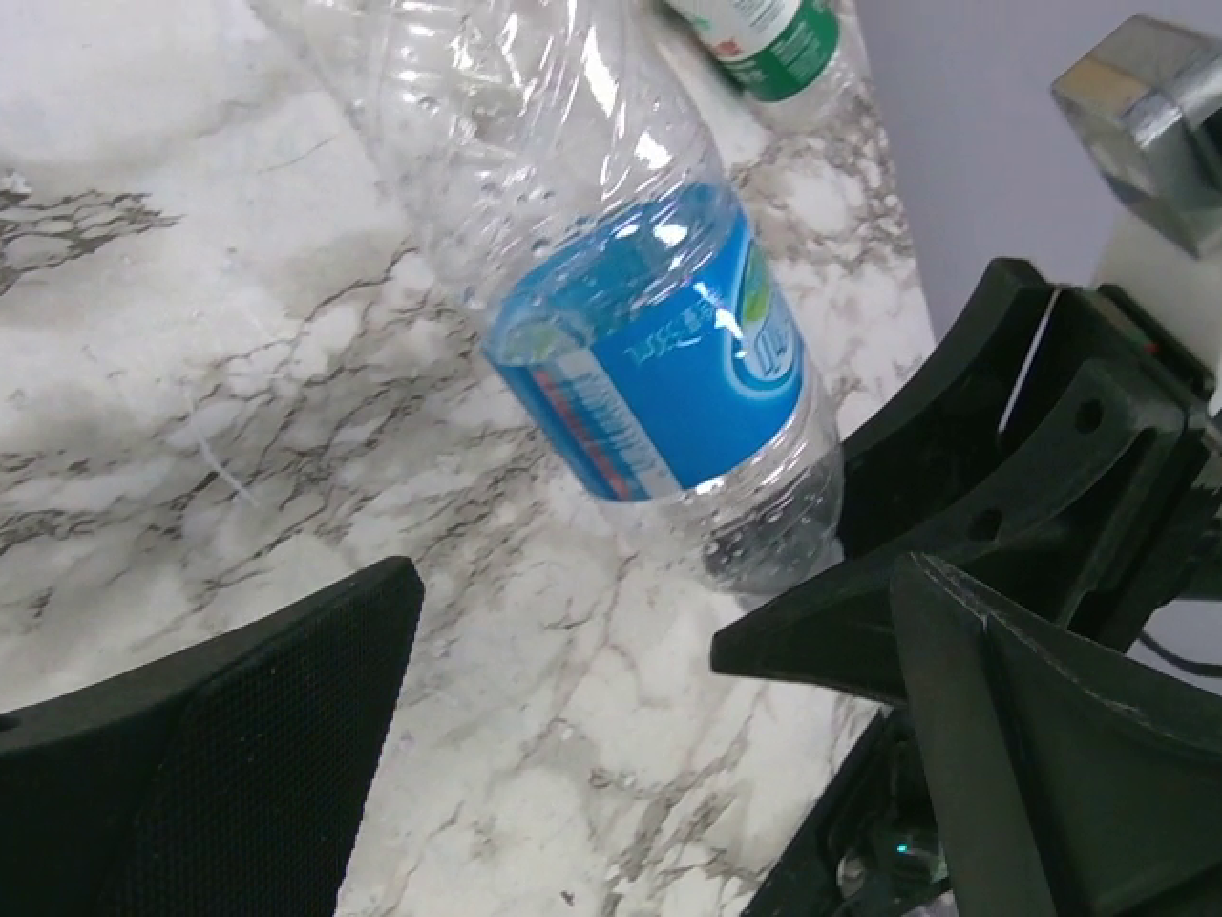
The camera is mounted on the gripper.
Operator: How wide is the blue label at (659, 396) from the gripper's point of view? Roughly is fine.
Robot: around 6 cm
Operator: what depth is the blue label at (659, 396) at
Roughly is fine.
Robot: around 16 cm
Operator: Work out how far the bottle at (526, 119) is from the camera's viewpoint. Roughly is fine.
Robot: around 15 cm
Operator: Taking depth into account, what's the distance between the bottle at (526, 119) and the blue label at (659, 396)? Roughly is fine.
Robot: around 5 cm
